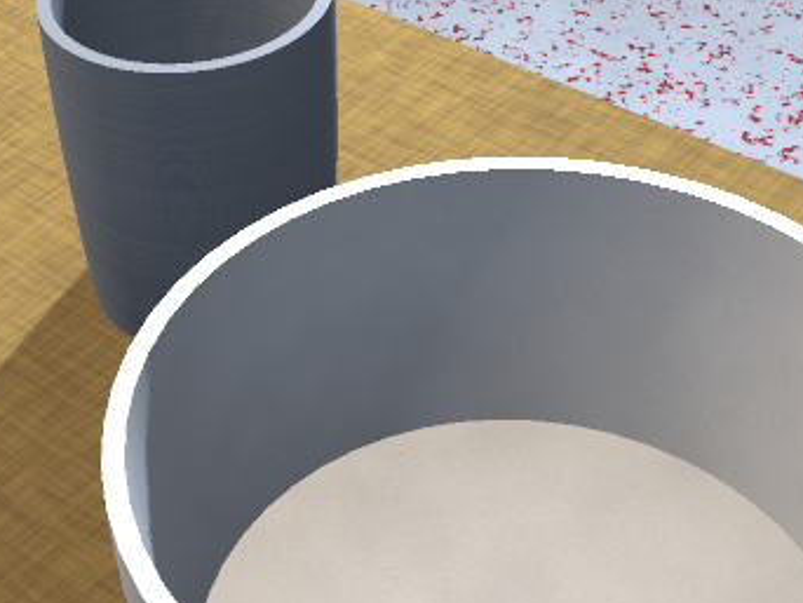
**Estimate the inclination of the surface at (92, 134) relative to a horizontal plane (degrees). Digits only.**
89

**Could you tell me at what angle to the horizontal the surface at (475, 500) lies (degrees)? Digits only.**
0

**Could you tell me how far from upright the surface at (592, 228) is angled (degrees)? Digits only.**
2

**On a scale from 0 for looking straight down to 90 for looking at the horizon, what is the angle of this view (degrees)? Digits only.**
48

